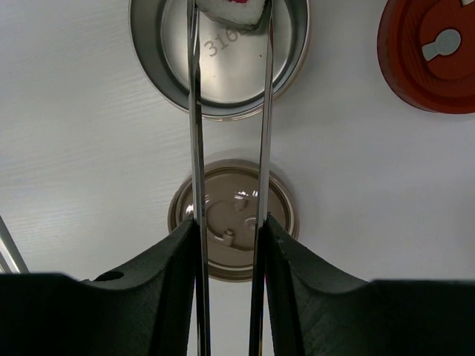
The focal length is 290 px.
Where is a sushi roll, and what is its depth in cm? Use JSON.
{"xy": [243, 14], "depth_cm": 16.8}
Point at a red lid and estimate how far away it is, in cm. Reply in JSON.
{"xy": [426, 36], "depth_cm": 19.7}
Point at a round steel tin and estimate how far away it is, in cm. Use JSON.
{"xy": [233, 55], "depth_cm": 22.1}
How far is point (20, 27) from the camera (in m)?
0.229
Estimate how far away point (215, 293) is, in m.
0.302
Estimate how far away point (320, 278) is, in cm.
7.4
